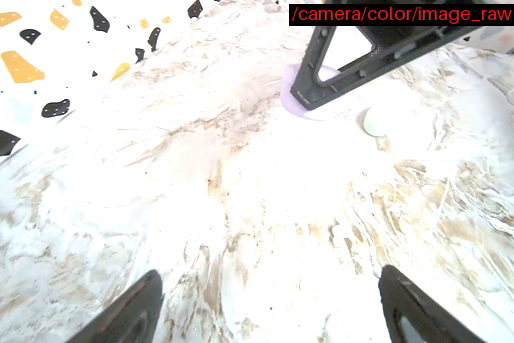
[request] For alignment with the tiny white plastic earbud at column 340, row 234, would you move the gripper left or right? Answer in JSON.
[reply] {"result": "right"}
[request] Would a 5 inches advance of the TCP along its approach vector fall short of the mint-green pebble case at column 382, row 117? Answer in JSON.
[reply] {"result": true}
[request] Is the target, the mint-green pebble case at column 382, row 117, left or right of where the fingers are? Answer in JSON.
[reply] {"result": "right"}
